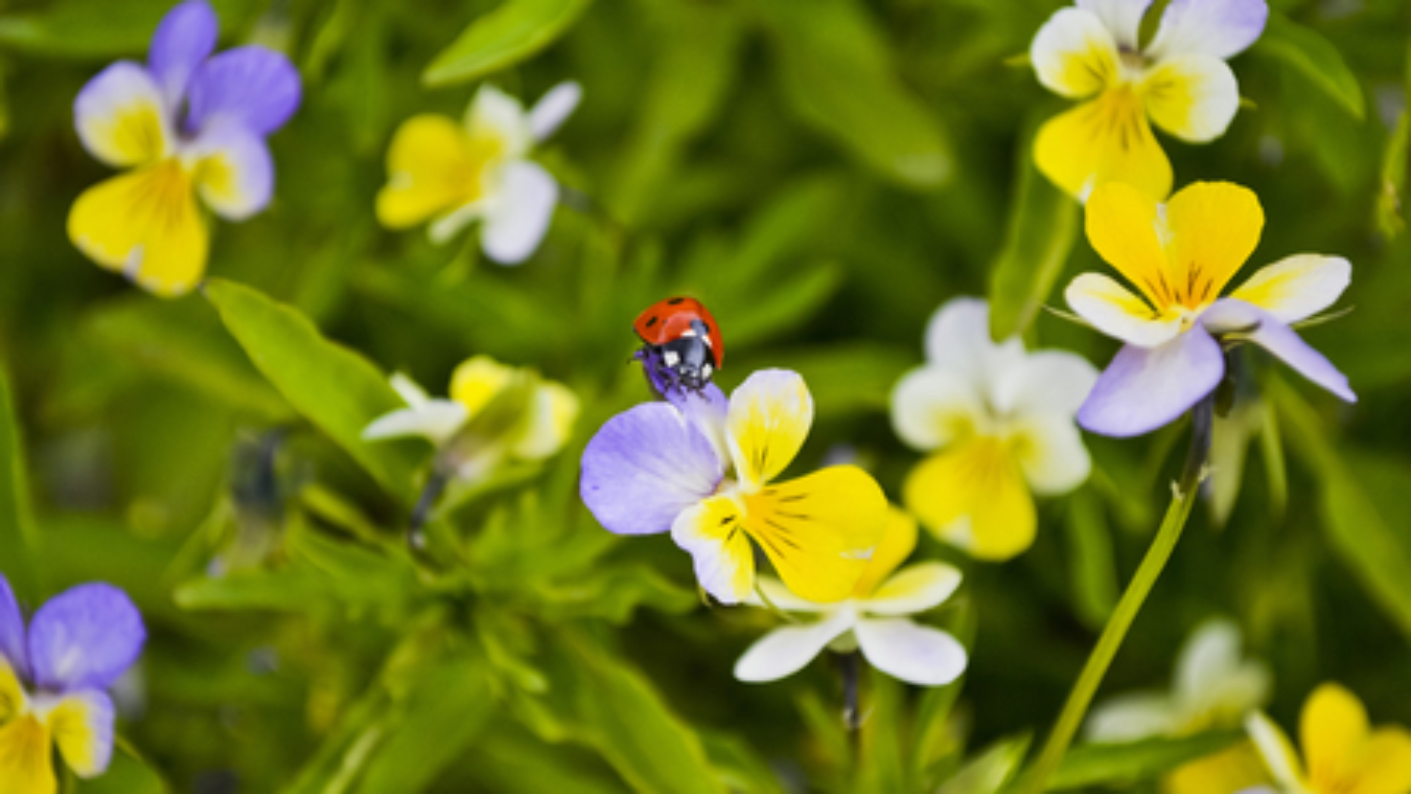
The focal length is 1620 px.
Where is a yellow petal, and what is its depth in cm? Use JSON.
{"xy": [145, 227], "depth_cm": 14.0}
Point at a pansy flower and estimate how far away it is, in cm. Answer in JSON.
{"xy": [741, 503], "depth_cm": 10.9}
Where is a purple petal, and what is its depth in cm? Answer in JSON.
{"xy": [1277, 343], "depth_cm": 9.9}
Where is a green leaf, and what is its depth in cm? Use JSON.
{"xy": [318, 381], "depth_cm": 12.7}
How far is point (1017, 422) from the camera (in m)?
0.137
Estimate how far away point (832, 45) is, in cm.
17.7
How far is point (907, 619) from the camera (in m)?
0.123
